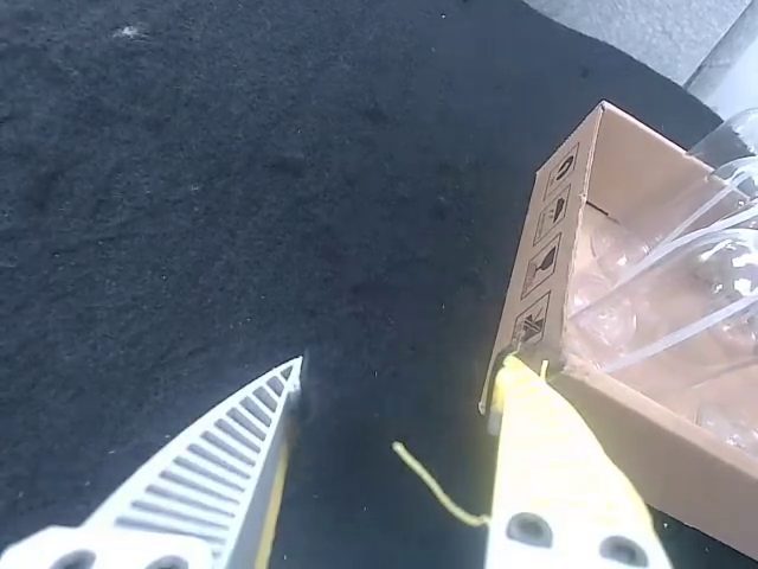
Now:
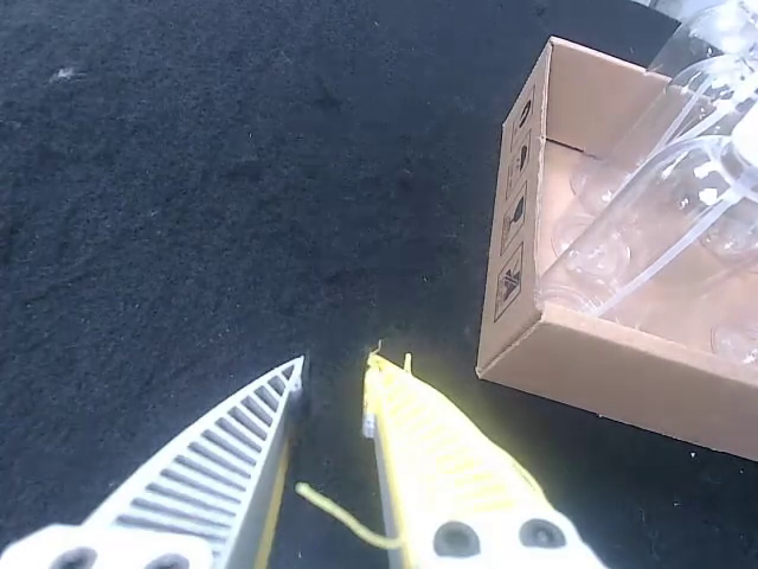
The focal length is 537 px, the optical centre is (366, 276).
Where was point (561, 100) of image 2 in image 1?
[599, 162]
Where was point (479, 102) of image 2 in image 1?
[518, 146]
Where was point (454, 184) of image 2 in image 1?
[484, 220]
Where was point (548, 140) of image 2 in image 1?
[578, 196]
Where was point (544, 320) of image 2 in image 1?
[565, 372]
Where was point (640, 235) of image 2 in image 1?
[662, 308]
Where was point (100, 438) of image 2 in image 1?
[107, 402]
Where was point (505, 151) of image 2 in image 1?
[536, 198]
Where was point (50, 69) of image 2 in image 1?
[115, 24]
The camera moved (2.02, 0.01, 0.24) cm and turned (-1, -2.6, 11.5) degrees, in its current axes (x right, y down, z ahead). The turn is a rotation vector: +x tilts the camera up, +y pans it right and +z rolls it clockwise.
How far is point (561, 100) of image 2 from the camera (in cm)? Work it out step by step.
In image 1: (599, 162)
Lens distortion: small
With the camera's turn undone = (599, 162) rotated by (1, 2.6, -11.5) degrees = (600, 102)
Parallax in x = 600 - 561 = 39 px
Pixels from centre = 600 - 366 = 234 px
Depth = (focal length · move right - pixels from centre · move ahead) / parallax = (537 · 2.02 - 234 · 0.24) / 39 = (1084.74 - 56.16) / 39 = 1028.58 / 39 = 26.4 cm
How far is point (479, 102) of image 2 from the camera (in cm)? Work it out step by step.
In image 1: (518, 146)
Lens distortion: small
With the camera's turn undone = (518, 146) rotated by (1, 2.6, -11.5) degrees = (515, 104)
Parallax in x = 515 - 479 = 36 px
Pixels from centre = 515 - 366 = 149 px
Depth = (focal length · move right - pixels from centre · move ahead) / parallax = (537 · 2.02 - 149 · 0.24) / 36 = (1084.74 - 35.76) / 36 = 1048.98 / 36 = 29.1 cm
